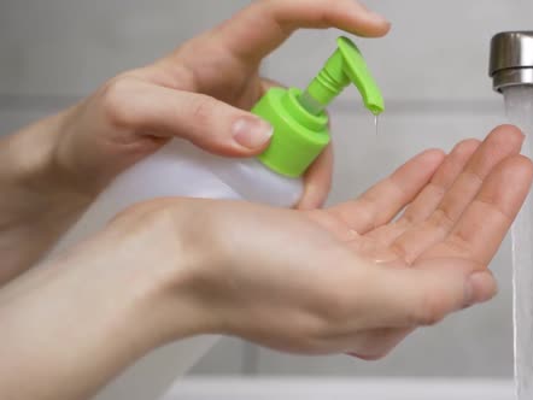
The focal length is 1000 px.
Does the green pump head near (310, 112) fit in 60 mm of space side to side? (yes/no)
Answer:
Yes.
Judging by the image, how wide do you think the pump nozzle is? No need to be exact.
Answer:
33 mm.
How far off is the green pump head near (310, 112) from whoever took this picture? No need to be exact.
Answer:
405 mm.
